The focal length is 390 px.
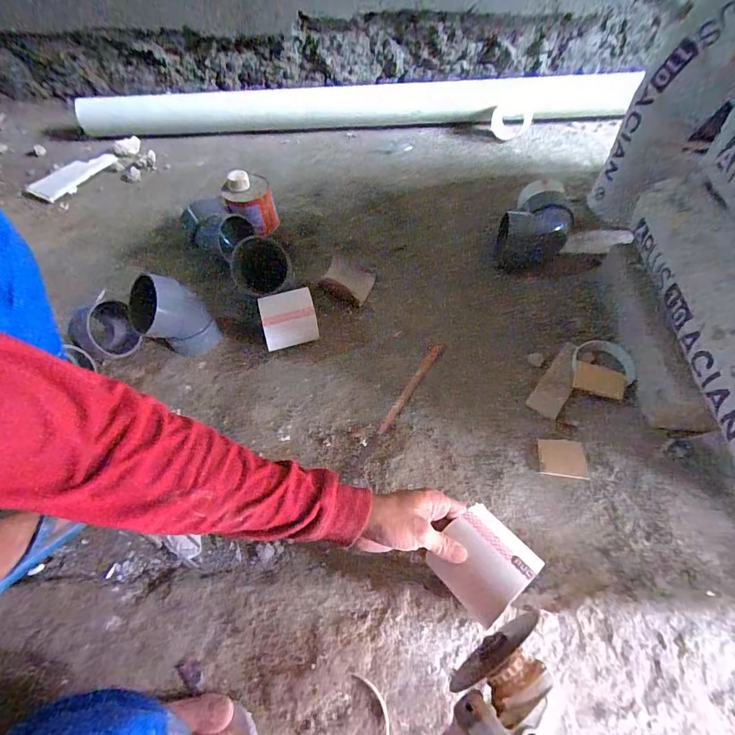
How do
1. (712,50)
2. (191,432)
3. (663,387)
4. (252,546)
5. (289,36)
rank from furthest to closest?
(289,36) > (712,50) > (663,387) > (252,546) > (191,432)

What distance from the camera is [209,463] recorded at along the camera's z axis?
331 millimetres

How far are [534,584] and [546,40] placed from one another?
5.005 ft

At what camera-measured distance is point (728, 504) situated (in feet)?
1.746

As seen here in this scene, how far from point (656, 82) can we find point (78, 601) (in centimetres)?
119.8

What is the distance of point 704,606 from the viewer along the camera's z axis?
443 millimetres

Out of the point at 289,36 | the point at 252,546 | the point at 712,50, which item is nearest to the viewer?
the point at 252,546

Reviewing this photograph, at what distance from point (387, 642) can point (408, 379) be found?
369 millimetres

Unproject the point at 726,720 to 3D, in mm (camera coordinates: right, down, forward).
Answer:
(347, 344, 379)

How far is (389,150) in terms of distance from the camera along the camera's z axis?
111.3 cm

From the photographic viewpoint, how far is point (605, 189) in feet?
2.896

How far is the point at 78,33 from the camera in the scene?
4.250 feet

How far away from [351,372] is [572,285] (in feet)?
1.509

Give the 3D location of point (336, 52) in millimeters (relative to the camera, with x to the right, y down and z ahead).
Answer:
(-96, -930, 1209)

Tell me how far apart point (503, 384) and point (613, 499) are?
0.712 ft

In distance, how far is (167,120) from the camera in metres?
1.284

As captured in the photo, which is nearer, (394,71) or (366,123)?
(366,123)

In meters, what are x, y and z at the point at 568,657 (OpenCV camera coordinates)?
(0.210, 0.304, 0.405)

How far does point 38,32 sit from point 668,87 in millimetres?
1824

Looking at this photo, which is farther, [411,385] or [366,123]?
[366,123]

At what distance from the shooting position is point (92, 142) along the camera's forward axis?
1177 millimetres

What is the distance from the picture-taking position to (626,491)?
542 millimetres

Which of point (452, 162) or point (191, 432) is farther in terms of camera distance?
point (452, 162)
